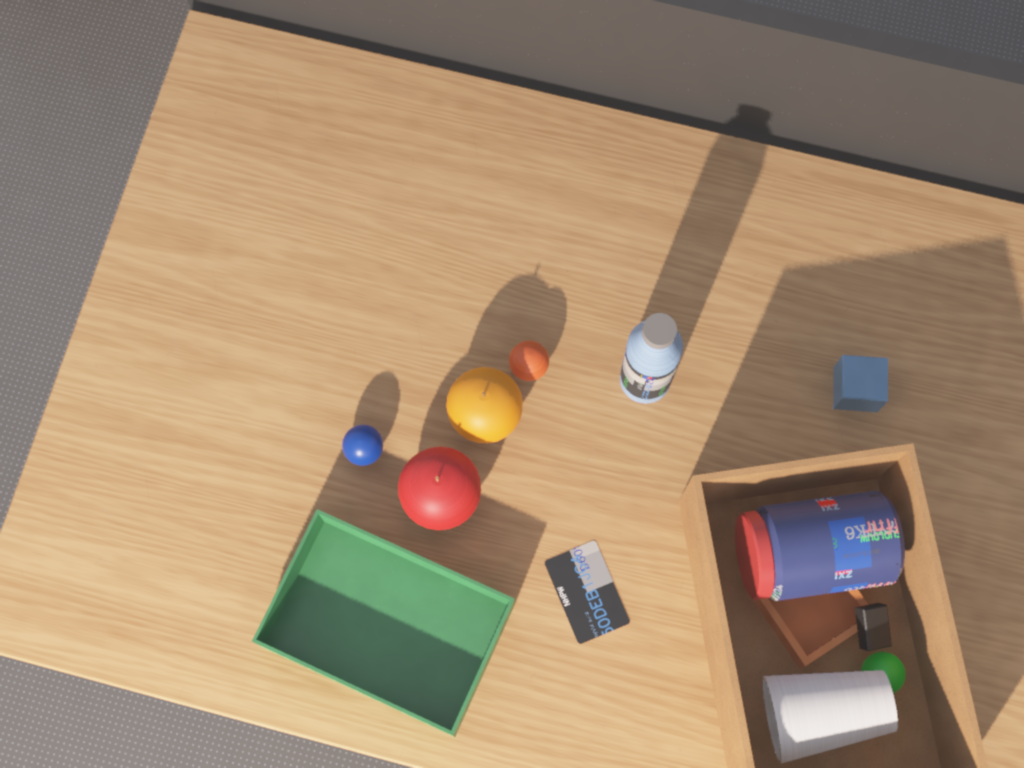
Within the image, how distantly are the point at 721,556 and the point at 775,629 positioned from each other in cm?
8.5

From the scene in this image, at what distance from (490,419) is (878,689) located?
1.393ft

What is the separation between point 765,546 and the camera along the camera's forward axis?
4.146 ft

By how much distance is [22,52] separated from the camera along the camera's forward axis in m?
2.519

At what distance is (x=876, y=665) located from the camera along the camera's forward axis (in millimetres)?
1313

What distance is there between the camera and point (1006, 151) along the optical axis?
1418 millimetres

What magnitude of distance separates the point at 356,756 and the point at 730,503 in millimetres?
1018

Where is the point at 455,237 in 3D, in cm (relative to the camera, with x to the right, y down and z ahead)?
(-5.8, -15.0, 147.3)

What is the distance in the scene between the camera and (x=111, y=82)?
2502 millimetres

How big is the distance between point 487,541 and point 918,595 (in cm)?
40.3

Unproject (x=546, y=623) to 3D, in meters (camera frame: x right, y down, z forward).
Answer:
(0.033, 0.227, 1.364)

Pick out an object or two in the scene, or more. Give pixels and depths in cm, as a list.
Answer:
- block (860,383): 138.2 cm

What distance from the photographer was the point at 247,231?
1.476m

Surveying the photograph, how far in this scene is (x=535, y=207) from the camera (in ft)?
4.859

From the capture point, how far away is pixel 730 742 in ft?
4.213

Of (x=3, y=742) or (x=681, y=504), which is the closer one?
(x=681, y=504)

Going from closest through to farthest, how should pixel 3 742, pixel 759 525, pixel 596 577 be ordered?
pixel 759 525, pixel 596 577, pixel 3 742
